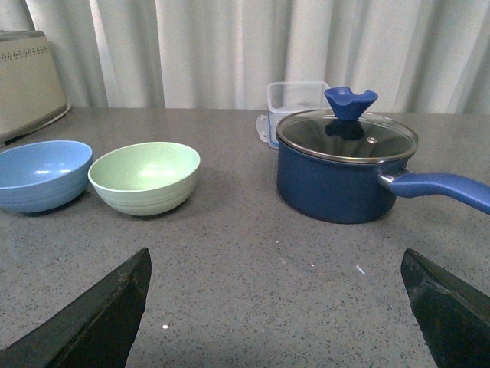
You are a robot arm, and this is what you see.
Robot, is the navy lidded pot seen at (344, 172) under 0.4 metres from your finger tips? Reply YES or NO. YES
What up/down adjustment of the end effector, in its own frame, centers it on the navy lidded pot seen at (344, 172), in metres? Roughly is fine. Move 0.08 metres down.
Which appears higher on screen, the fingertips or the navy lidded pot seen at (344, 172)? In the 2D image, the navy lidded pot seen at (344, 172) appears higher than the fingertips.
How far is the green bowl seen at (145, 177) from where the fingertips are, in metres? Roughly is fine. Approximately 0.36 metres.
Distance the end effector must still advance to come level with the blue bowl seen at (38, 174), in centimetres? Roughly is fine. It's 30 centimetres.
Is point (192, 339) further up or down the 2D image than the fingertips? Point (192, 339) is further down in the 2D image.
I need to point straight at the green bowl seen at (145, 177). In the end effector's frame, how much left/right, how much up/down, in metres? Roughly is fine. It's 0.15 metres left and 0.13 metres down.
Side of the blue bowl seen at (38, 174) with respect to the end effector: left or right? Left, that's it.
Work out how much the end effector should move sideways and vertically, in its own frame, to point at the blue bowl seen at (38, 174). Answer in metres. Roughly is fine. The gripper should go 0.30 metres left and 0.13 metres down.
